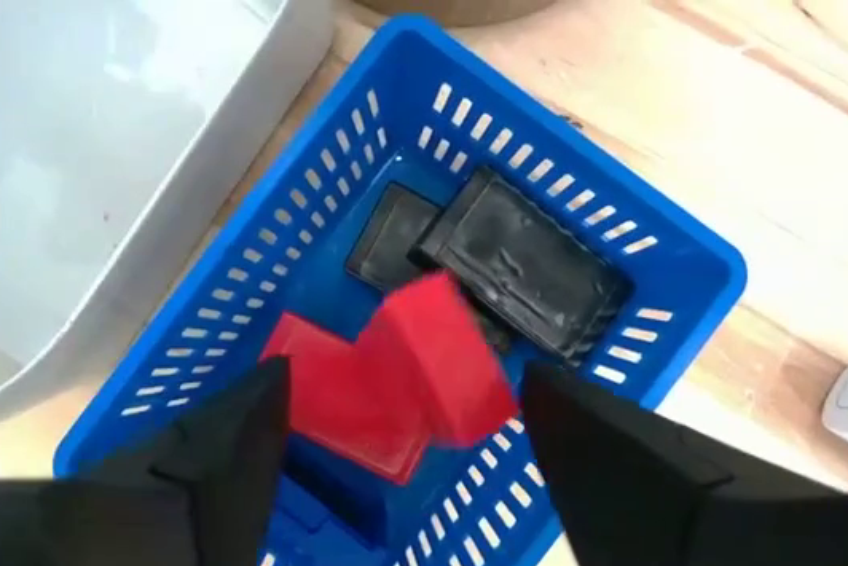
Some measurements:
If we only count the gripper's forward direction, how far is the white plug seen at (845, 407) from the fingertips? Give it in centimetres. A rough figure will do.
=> 5
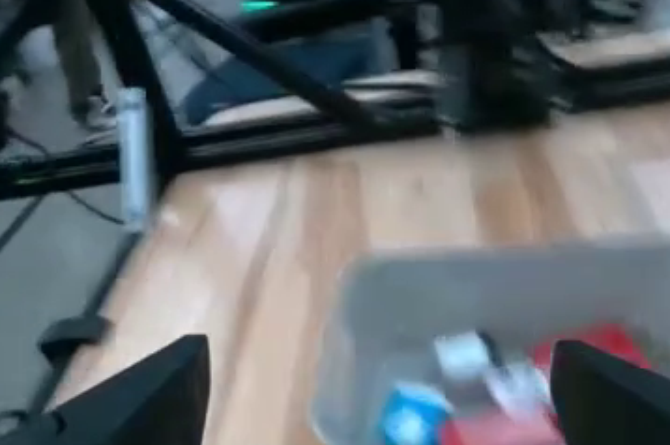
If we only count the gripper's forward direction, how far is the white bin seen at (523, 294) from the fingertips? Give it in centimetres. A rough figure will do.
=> 24
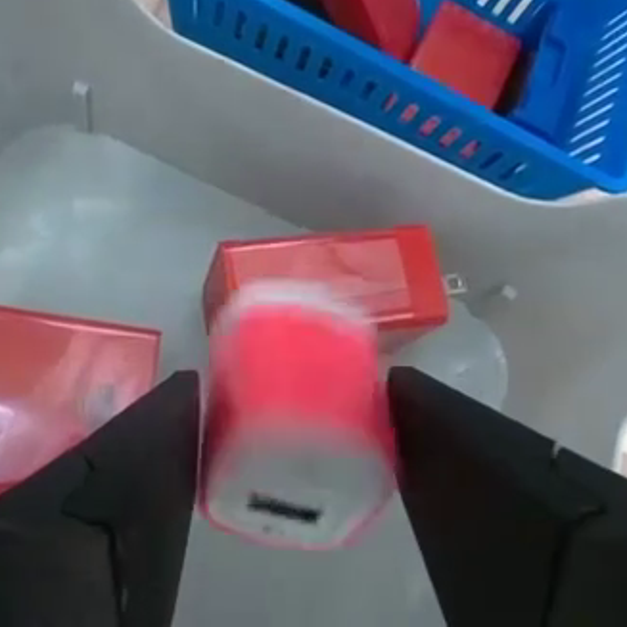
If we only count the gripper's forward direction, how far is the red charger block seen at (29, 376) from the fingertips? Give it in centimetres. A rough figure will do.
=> 4
